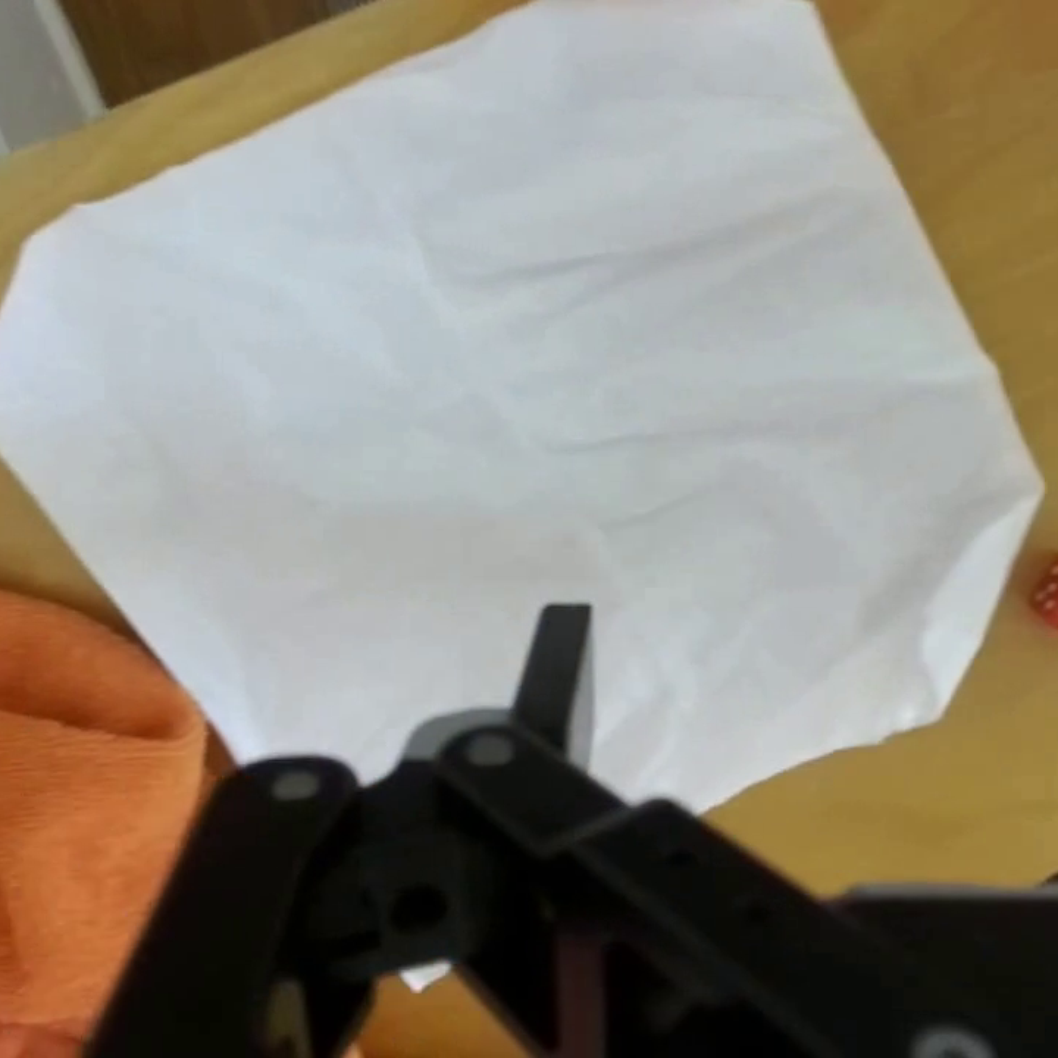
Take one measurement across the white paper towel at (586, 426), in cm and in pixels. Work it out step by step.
Physical span ≈ 20.6 cm
Endpoints: (139, 628), (936, 269)
Span in the image = √((936 − 139)² + (628 − 269)²) = 874 px
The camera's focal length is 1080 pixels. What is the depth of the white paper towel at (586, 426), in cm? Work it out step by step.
Depth = focal length × physical span / span in the image = 1080 × 20.6 / 874 = 25.5 cm
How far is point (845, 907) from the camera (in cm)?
9.3
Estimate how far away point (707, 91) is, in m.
0.231
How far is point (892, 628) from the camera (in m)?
0.257
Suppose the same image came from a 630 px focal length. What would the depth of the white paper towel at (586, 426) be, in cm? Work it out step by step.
Depth = focal length × physical span / span in the image = 630 × 20.6 / 874 = 14.8 cm
